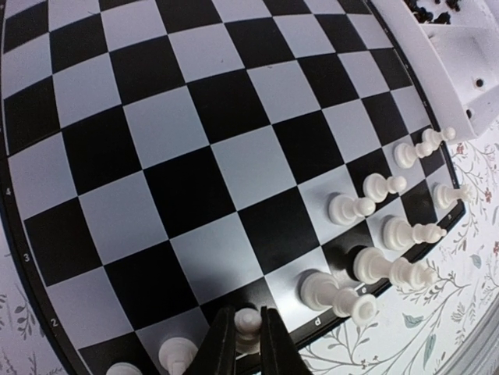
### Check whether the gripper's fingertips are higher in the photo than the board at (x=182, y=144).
no

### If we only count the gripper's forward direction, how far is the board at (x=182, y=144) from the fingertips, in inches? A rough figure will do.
2

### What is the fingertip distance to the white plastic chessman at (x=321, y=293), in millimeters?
35

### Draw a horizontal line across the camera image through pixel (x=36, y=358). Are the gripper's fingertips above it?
yes

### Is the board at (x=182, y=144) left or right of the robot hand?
left

